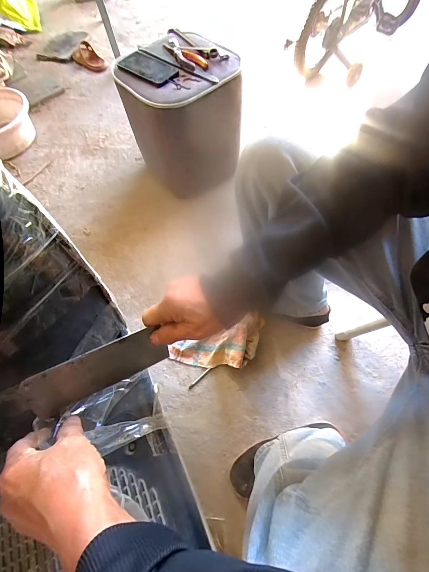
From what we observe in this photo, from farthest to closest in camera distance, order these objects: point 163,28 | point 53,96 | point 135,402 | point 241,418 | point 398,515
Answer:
point 163,28 → point 53,96 → point 241,418 → point 135,402 → point 398,515

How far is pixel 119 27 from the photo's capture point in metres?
1.186

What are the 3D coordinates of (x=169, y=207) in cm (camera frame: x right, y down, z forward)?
(-15.2, -26.2, 87.3)

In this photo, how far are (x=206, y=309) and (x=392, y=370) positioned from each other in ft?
2.001

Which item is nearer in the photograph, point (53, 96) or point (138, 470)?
point (138, 470)

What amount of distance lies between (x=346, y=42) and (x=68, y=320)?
147.4 cm

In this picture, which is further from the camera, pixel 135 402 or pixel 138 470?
pixel 135 402

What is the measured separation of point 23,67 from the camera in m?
1.090

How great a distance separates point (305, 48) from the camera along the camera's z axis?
100.4cm

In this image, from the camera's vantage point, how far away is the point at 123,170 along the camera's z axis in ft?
3.028

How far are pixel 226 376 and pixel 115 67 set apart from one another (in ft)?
2.621

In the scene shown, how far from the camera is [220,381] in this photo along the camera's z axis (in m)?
0.639

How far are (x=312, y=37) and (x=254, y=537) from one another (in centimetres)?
144.0

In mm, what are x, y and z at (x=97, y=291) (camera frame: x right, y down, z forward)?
(-138, 7, 305)

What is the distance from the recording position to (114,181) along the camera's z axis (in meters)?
0.915

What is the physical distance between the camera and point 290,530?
0.216m

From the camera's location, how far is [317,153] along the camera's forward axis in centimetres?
206.5

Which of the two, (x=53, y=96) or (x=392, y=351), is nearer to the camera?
(x=392, y=351)

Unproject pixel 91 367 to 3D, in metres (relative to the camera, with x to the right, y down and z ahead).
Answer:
(-0.133, 0.088, 0.281)

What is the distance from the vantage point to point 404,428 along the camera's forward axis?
27.3 cm

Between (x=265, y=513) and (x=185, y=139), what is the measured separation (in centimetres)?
76.7

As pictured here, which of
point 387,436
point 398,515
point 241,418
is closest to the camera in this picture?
point 398,515

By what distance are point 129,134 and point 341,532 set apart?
1.187m
